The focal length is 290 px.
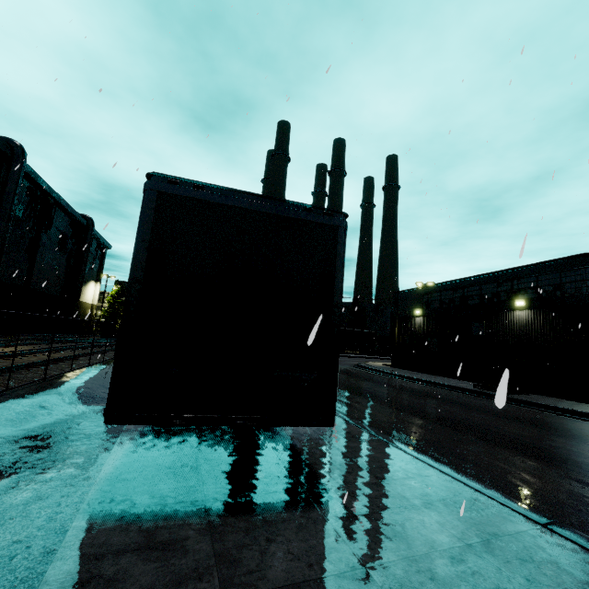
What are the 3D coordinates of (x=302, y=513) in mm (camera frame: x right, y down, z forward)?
(89, 2480, 3342)

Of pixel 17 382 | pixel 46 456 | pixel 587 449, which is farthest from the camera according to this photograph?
pixel 17 382

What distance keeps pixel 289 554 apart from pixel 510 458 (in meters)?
6.36

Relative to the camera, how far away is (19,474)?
452 cm

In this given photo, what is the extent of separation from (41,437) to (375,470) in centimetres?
655

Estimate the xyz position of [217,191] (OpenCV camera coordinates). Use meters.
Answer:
(-0.97, -1.30, 3.73)

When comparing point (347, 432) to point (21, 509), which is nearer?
point (21, 509)

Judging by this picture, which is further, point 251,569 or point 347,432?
point 347,432

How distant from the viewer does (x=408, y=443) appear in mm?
7035

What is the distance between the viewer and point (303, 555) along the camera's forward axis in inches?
106

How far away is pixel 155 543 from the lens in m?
2.67

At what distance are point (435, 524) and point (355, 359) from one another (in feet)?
144

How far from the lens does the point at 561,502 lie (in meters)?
4.70

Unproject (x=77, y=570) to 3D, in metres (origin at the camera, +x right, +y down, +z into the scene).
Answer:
(-1.70, 2.16, 2.31)

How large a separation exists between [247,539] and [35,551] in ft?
7.45

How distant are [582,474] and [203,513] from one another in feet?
24.7

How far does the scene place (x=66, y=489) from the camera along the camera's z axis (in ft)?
13.9

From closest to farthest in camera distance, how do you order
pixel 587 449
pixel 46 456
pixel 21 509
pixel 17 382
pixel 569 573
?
pixel 569 573 → pixel 21 509 → pixel 46 456 → pixel 587 449 → pixel 17 382

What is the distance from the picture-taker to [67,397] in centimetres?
843

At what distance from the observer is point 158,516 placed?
10.0ft

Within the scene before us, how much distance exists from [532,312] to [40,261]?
4468 cm

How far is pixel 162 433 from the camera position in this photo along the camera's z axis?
546 centimetres

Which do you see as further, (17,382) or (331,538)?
(17,382)
